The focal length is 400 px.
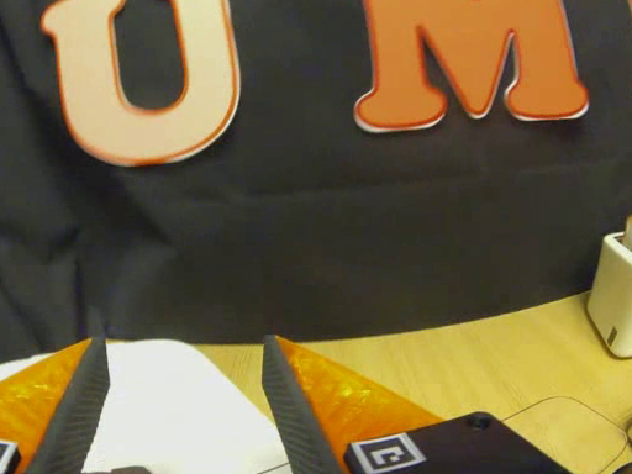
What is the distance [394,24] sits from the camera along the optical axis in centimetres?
26.2

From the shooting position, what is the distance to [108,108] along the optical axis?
12.41 inches

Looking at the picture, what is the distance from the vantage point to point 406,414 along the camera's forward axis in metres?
0.107

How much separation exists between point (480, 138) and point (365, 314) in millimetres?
199

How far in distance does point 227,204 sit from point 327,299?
0.133 meters

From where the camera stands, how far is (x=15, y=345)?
396 mm

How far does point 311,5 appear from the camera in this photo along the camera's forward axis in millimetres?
262

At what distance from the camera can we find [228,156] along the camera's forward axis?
31.4 centimetres

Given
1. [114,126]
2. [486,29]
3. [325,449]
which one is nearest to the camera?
[325,449]

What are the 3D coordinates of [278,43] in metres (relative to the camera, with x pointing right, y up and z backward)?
(-0.021, 0.173, -0.281)

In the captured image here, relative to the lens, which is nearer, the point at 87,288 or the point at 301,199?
the point at 301,199

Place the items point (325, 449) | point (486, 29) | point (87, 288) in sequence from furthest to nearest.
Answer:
point (87, 288) > point (486, 29) > point (325, 449)

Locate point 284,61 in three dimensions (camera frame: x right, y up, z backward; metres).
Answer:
(-0.017, 0.157, -0.286)

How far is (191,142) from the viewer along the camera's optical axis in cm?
31.4

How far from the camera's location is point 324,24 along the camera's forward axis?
0.269 metres

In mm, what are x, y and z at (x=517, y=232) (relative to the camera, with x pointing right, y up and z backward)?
(191, -3, -335)

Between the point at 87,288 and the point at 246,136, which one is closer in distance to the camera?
the point at 246,136

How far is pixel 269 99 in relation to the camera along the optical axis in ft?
0.979

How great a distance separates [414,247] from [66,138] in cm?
37.0

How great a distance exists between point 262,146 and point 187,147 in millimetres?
67

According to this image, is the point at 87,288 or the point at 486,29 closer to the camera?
the point at 486,29

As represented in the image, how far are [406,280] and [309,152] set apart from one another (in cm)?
15.5

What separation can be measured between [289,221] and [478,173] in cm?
16.8
